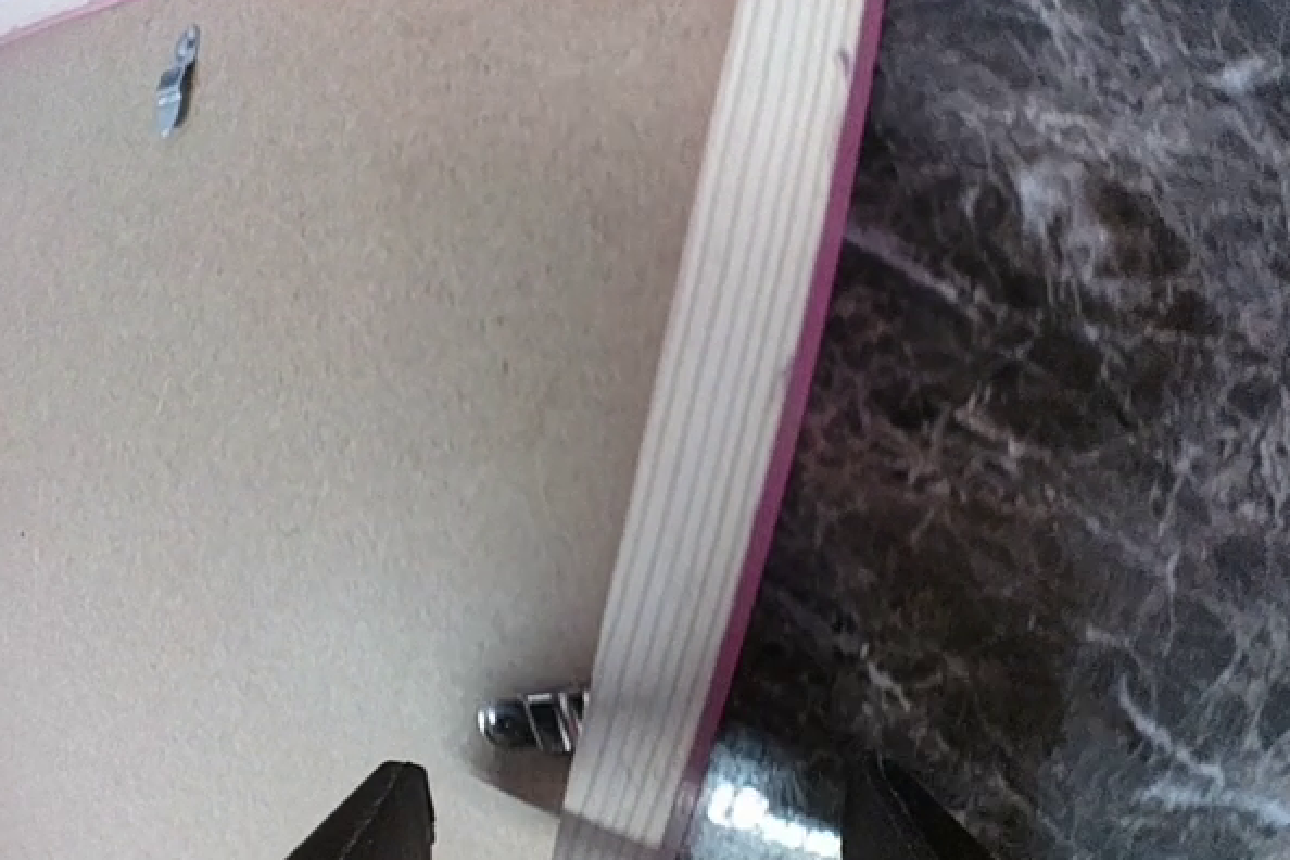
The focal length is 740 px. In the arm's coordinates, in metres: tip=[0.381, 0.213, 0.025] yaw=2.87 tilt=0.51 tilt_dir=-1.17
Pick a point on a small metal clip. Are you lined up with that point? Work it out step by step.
Small metal clip: at (170, 98)
Spot straight below the gripper: (644, 795)
Gap right in the picture ≈ -0.098 m
Gap up in the picture ≈ 0.117 m
Picture right, in the arm's axes = (cos(yaw), sin(yaw)) = (cos(2.87), sin(2.87)) = (-0.963, 0.268)
Picture up, in the arm's axes = (-sin(yaw), cos(yaw)) = (-0.268, -0.963)
Move = gap right × picture right + gap up × picture up = -0.098 × (-0.963, 0.268) + 0.117 × (-0.268, -0.963) = (0.063, -0.139) m
New position = tip + move = (0.381, 0.213) + (0.063, -0.139) = (0.444, 0.074) m
Length of the move = √(0.063² + (-0.139)²) = 0.153 m
Lined up (within 0.02 m)? 0.153 ≥ 0.02, so no
